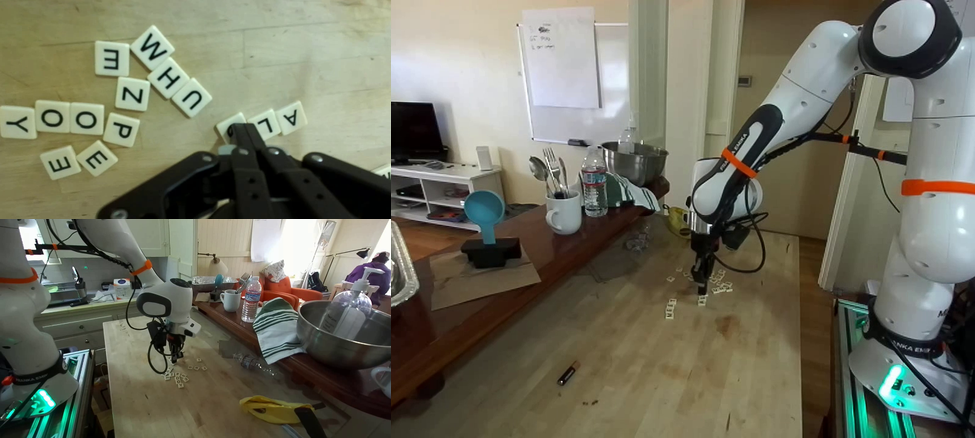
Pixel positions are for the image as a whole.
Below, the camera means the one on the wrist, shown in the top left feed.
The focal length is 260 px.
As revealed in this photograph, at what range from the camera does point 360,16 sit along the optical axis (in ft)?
0.544

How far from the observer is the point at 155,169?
6.85 inches

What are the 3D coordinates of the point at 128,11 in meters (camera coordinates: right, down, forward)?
(-0.037, -0.054, 0.145)

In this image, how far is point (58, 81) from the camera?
5.90 inches

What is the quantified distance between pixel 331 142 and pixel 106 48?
164 mm

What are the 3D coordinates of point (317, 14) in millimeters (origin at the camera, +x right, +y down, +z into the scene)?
(75, -59, 161)

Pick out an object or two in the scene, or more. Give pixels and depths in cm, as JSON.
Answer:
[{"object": "half-hidden tile", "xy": [228, 124], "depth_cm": 17.2}, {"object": "worktop", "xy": [342, 70], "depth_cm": 17.4}]

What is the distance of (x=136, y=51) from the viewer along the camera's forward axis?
5.81 inches

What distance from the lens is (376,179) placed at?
104mm

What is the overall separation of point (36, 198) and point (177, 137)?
0.326ft

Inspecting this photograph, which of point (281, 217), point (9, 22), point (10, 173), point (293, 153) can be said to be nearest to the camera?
point (281, 217)

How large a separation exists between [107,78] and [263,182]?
0.349ft

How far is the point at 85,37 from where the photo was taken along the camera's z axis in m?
0.146

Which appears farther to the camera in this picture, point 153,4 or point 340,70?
point 340,70

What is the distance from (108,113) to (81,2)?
0.063 meters

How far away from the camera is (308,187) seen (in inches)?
3.66

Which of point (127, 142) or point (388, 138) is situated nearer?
point (127, 142)

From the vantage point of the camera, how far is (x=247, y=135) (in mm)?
148
